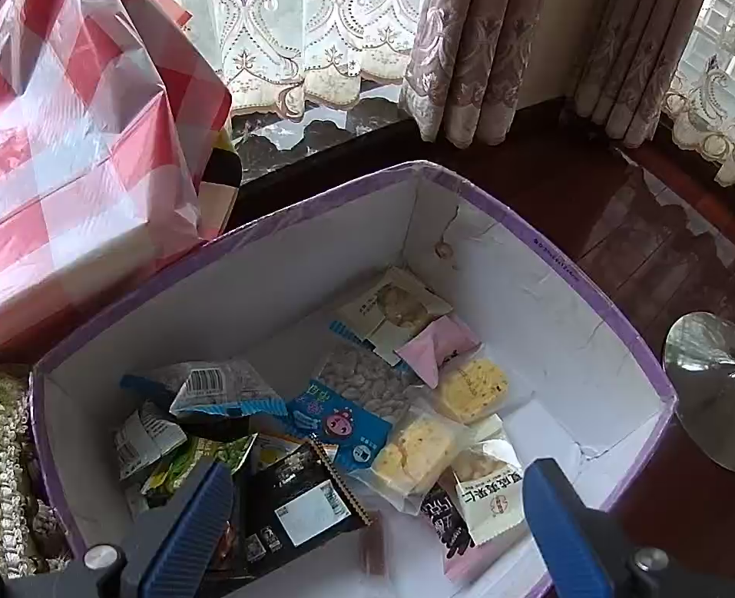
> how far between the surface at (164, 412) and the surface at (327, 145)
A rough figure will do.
approx. 97 centimetres
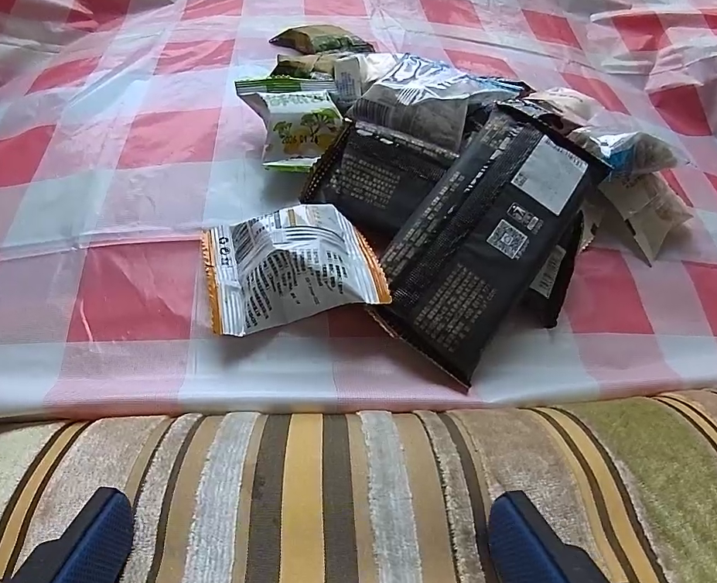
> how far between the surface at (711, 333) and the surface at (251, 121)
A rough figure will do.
approx. 30 centimetres
